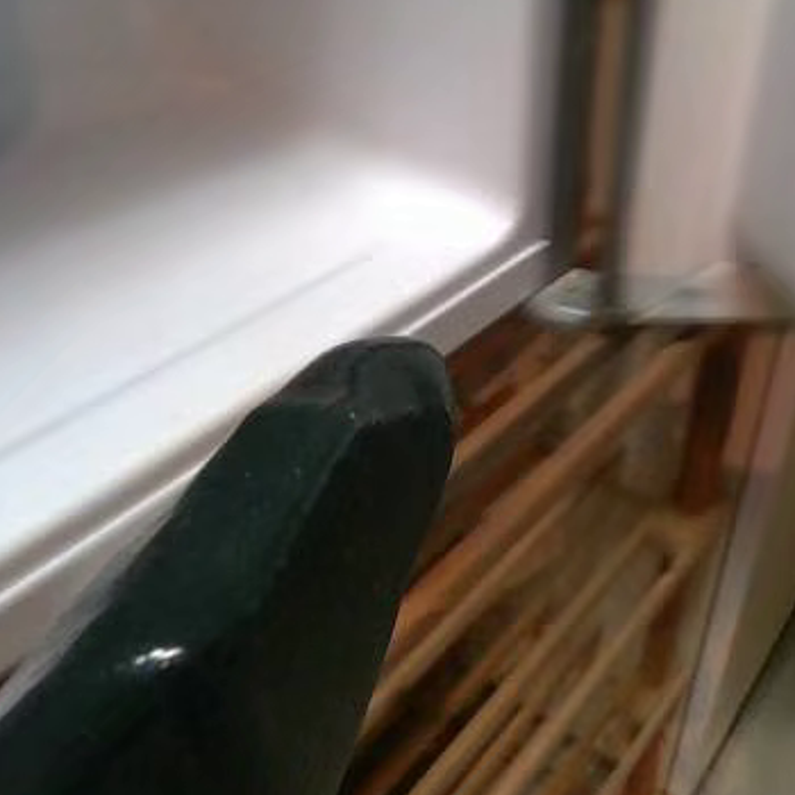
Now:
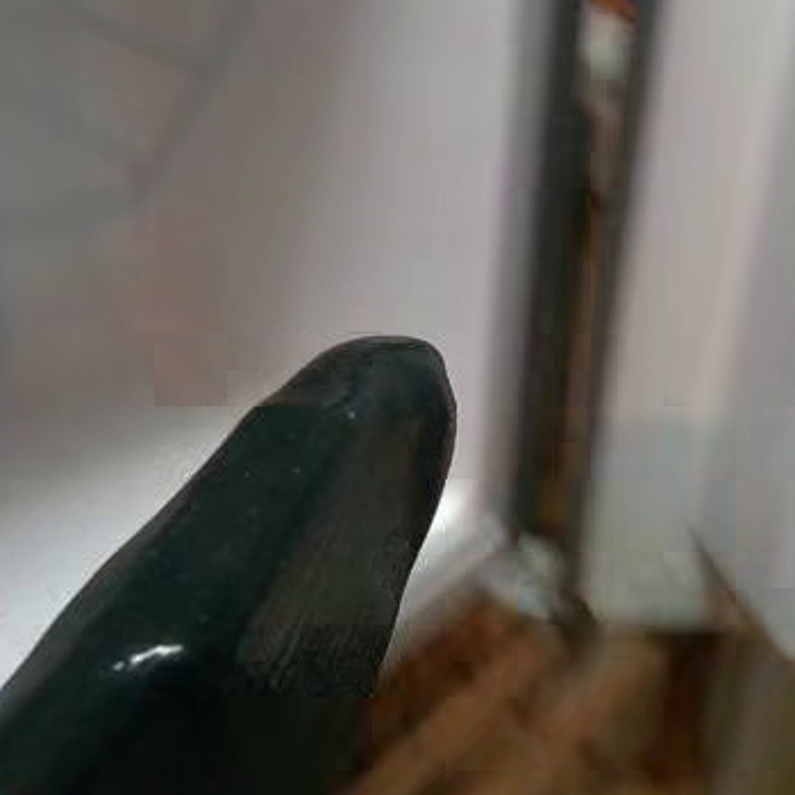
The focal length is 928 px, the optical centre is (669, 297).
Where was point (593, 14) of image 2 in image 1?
out of view
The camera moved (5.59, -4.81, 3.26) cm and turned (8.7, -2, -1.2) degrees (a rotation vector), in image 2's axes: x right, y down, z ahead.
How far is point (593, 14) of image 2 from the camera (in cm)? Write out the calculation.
Match in image 1: out of view, so can't triangulate
Depth: about 26.5 cm
